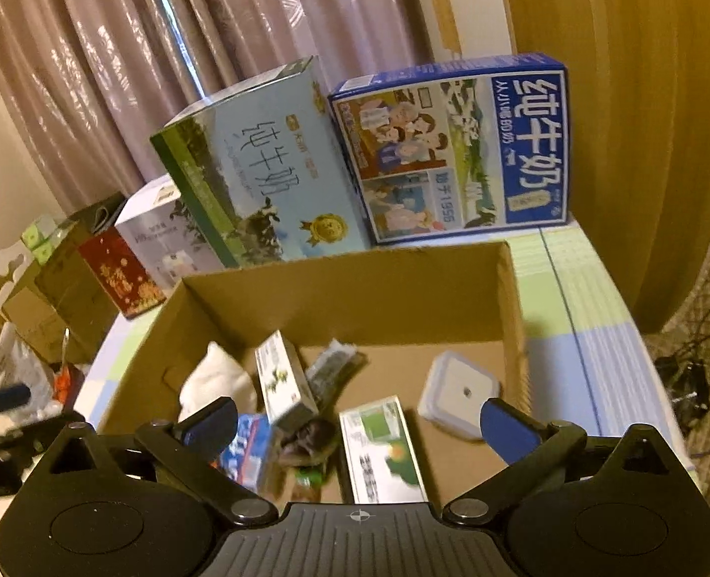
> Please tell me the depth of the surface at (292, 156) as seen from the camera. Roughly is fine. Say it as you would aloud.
forty centimetres
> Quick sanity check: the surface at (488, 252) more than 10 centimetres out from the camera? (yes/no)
yes
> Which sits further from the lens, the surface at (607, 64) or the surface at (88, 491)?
the surface at (607, 64)
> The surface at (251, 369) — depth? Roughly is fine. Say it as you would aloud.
forty-two centimetres
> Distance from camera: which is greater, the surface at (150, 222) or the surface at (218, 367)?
the surface at (150, 222)
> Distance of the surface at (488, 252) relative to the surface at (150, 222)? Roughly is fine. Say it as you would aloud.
forty-three centimetres
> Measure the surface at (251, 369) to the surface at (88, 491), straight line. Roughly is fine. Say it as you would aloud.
thirty-nine centimetres
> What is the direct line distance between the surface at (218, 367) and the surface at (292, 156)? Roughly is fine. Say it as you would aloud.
twenty-four centimetres
